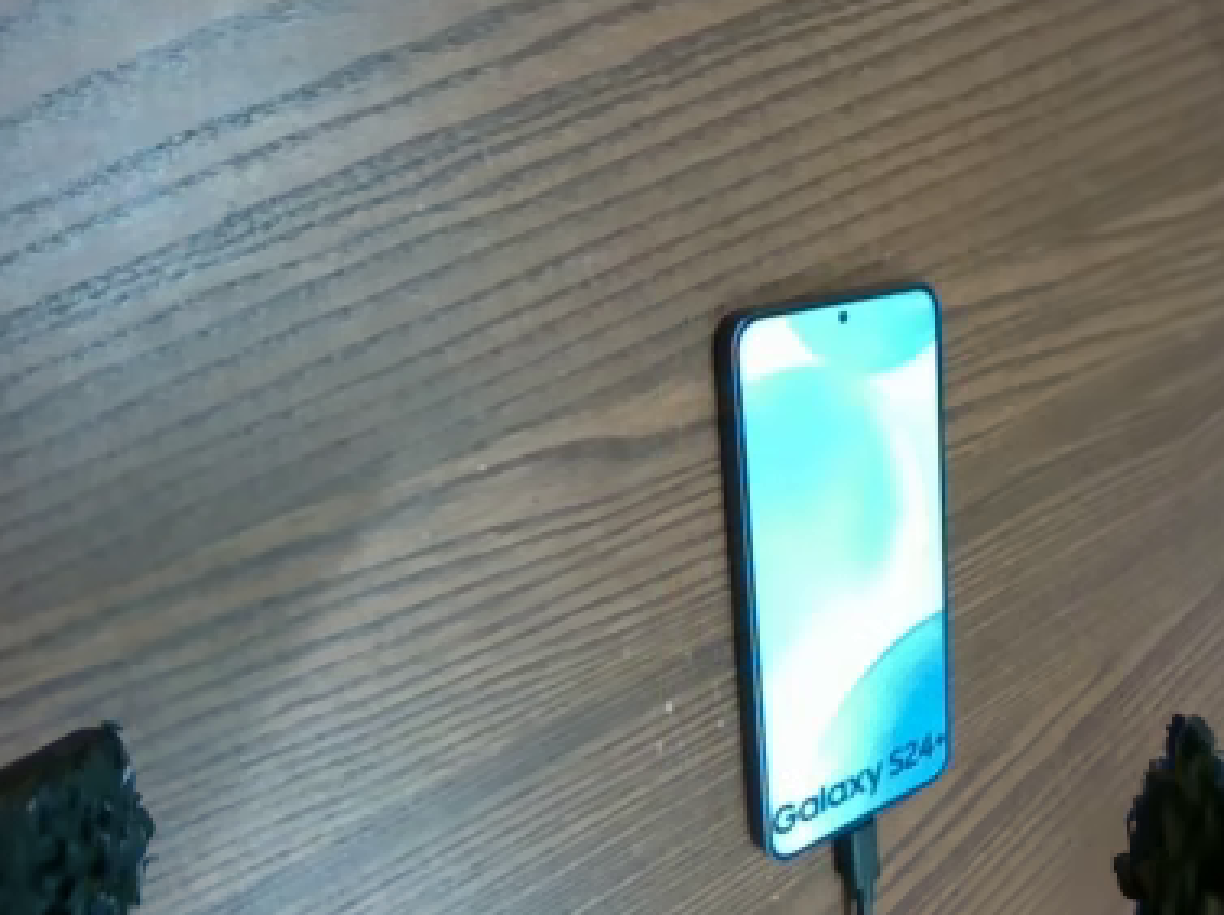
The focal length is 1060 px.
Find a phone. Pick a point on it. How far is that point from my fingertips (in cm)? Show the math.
Where the fingertips would meet: pixel (647, 794), depth ≈ 9.5 cm
Phone: pixel (832, 365), depth ≈ 28.3 cm
Ahead = object depth − fingertip depth = 28.3 − 9.5 = 18.8 cm
Right of the fingertips ≈ 4.8 cm
Down from the fingertips ≈ -4.9 cm
Total distance = √(ahead² + right² + down²) = √(18.8² + 4.8² + (-4.9)²) = 20.0 cm
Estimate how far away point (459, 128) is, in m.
0.225
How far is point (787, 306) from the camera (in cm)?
27.3
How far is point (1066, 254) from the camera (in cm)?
34.8
